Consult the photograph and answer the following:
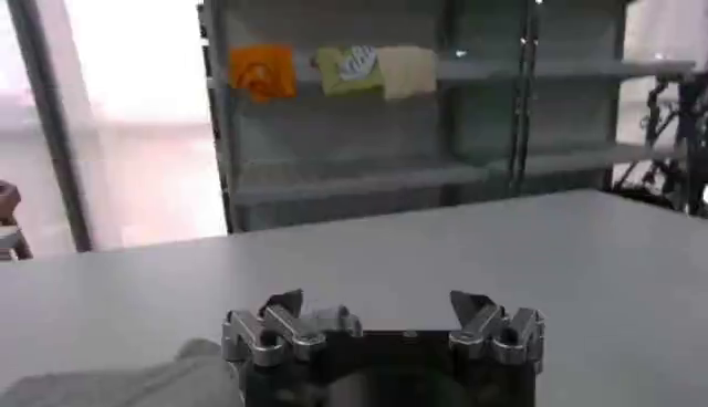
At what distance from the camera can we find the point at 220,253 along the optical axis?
0.555 meters

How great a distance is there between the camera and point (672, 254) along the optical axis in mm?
499

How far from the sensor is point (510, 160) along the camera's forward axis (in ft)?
4.152

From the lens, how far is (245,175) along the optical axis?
53.11 inches

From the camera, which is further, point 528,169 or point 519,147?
point 528,169

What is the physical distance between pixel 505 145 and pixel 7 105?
1.929 m

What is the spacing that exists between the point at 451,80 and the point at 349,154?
53.1cm

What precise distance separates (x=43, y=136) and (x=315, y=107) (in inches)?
44.41

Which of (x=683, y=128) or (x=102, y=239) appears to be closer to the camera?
(x=102, y=239)

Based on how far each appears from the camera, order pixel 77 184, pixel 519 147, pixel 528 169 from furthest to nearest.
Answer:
1. pixel 77 184
2. pixel 528 169
3. pixel 519 147

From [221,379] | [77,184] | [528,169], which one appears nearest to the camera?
[221,379]

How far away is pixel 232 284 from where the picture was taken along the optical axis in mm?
461

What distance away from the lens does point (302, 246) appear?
573 millimetres

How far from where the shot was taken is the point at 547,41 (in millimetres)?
1711

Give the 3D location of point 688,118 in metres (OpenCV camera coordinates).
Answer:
(1.644, -0.440, 1.788)

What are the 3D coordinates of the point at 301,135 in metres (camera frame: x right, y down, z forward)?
(-0.221, -0.299, 1.502)

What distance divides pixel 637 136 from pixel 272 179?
1998 mm

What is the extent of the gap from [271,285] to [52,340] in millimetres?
223

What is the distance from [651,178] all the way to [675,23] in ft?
2.694

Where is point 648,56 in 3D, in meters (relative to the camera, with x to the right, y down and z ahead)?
(1.558, -0.802, 1.922)

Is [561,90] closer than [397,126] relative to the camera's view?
No

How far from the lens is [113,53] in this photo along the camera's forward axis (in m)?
1.458

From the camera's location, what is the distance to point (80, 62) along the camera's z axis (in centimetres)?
144.4
